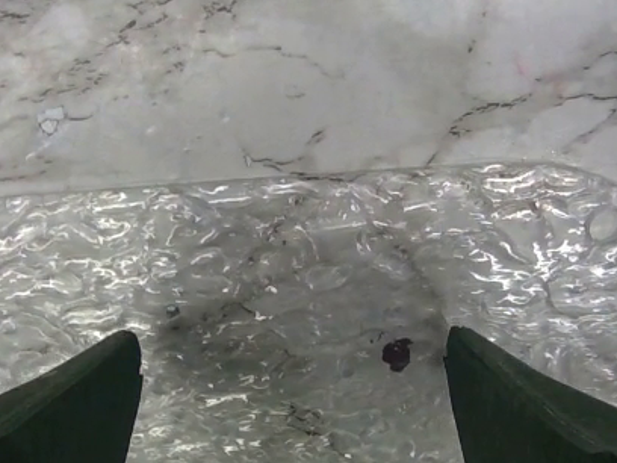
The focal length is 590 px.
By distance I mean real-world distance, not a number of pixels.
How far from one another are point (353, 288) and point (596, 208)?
6.3cm

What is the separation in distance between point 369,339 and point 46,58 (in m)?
0.107

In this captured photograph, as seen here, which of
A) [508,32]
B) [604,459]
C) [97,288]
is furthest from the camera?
[97,288]

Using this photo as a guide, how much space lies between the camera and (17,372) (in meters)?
0.166

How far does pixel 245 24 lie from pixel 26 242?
80 millimetres

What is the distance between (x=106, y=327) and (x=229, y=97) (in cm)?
7.1

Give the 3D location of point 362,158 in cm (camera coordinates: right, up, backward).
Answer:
(1.3, 1.8, -14.6)

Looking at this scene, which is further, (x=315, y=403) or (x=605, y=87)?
(x=315, y=403)

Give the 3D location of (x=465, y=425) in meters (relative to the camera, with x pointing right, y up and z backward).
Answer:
(0.035, -0.043, -0.128)

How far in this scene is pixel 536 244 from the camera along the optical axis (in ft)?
0.484

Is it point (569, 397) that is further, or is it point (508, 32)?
point (508, 32)

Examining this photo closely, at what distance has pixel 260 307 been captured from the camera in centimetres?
15.7

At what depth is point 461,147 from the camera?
14.4cm

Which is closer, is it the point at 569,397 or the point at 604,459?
the point at 604,459

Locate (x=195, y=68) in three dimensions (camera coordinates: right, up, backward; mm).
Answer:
(-27, 38, -143)

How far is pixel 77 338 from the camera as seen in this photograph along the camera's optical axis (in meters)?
0.162

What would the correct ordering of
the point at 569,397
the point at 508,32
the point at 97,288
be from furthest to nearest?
the point at 97,288 > the point at 508,32 > the point at 569,397

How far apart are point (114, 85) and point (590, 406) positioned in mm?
124

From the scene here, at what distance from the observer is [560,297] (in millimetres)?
150

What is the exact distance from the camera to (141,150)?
0.489ft

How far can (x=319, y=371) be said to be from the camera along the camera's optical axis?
16.0 centimetres

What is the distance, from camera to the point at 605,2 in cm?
13.4

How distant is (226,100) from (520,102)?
0.070 metres
